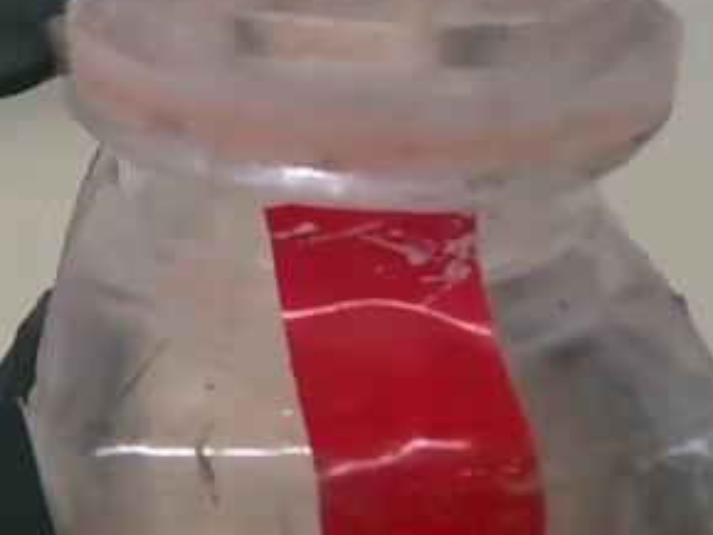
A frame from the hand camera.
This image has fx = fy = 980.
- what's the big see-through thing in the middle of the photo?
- a clear plastic container
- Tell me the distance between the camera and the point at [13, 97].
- 0.450 meters
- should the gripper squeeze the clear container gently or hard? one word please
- gently
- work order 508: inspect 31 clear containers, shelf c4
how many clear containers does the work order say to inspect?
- it says to inspect 31 clear containers.
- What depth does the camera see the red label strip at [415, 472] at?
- 0.059 meters
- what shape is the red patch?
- it's a long vertical strip that gets a bit wider toward the bottom.
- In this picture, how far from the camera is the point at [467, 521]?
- 0.060 meters
